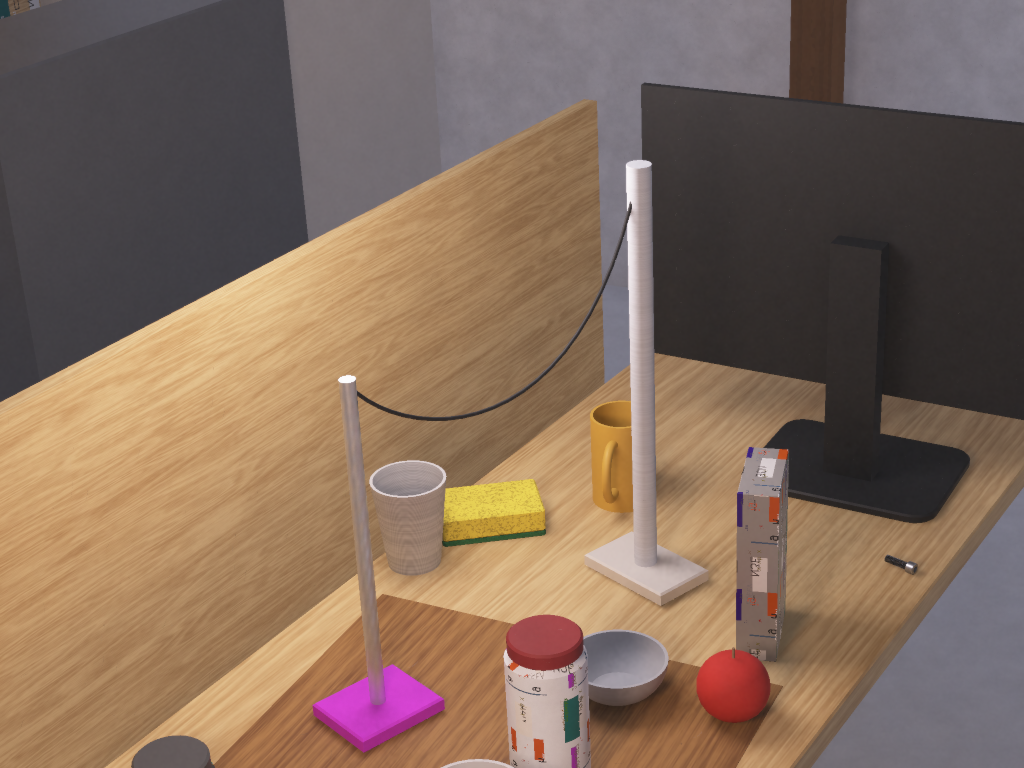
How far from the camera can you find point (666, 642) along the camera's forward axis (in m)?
1.691

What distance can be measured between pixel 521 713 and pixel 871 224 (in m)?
0.694

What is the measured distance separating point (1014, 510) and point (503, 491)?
5.327 feet

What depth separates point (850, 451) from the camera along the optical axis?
6.339 ft

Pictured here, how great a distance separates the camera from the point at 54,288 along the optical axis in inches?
105.79

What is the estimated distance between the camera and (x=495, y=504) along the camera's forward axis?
74.14 inches

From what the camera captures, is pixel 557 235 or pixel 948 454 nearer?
pixel 948 454

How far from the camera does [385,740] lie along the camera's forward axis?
1.568 m

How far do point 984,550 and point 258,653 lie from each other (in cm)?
177.3

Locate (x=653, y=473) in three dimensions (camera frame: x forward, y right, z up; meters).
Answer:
(1.744, 0.139, -0.088)

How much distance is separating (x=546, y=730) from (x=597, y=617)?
30.6 cm

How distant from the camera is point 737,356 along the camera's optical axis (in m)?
1.986

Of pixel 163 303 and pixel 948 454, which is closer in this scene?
pixel 948 454

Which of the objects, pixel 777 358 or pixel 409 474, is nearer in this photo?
pixel 409 474

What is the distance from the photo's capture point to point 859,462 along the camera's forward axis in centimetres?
193.2

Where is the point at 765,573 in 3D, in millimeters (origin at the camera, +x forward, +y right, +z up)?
(1614, 231, -173)

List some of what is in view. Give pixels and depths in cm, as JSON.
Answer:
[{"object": "cup", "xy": [410, 514], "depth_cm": 178.1}, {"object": "mug", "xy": [612, 456], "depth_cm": 186.5}]

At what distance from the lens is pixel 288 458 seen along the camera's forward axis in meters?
1.953
